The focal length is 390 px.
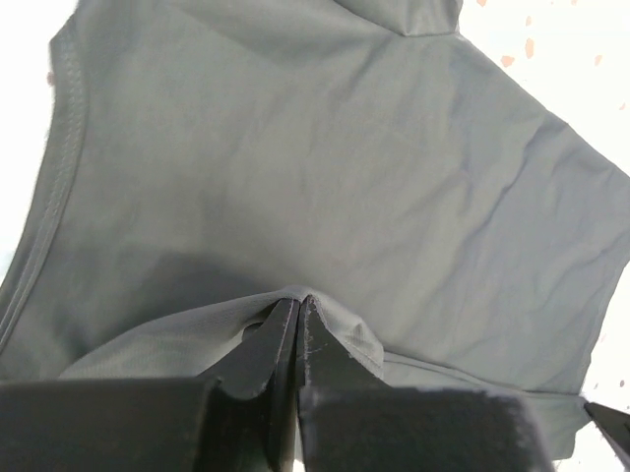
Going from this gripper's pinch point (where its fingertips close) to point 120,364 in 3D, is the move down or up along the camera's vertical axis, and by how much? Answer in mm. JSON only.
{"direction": "down", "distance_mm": 39}

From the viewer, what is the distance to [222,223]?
8.67 inches

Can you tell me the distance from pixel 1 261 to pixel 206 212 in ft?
0.31

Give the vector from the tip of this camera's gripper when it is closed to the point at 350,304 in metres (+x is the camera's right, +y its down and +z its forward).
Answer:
(0.029, 0.022, 0.126)

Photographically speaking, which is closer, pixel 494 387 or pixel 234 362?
pixel 234 362

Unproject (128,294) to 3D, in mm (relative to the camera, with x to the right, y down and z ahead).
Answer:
(-102, 29, 201)

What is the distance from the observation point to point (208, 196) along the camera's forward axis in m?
0.21

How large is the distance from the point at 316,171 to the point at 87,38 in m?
0.14

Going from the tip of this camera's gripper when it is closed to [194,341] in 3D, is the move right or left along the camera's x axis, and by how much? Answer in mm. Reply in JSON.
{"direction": "left", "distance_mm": 57}

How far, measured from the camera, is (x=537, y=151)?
353mm

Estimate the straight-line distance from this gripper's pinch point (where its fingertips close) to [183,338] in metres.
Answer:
0.08

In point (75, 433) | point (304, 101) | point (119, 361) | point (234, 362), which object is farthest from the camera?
point (304, 101)

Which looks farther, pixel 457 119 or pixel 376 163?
pixel 457 119

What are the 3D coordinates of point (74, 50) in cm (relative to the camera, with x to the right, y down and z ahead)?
(-11.3, -8.6, 17.3)

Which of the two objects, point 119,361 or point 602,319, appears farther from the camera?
point 602,319

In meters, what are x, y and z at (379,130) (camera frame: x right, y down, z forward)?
(0.040, -0.075, 0.262)

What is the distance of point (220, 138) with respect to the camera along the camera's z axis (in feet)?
0.69

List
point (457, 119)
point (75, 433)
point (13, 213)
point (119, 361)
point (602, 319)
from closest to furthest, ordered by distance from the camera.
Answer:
point (75, 433)
point (13, 213)
point (119, 361)
point (457, 119)
point (602, 319)

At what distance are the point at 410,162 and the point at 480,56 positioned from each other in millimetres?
106

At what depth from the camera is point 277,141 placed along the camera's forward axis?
0.23 metres

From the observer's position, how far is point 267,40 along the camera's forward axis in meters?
0.21

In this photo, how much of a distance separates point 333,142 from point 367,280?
0.10m

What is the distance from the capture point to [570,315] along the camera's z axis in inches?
17.10

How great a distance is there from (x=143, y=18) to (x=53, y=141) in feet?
0.24

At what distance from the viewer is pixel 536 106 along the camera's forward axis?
34.1cm

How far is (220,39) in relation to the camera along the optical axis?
20.2 centimetres
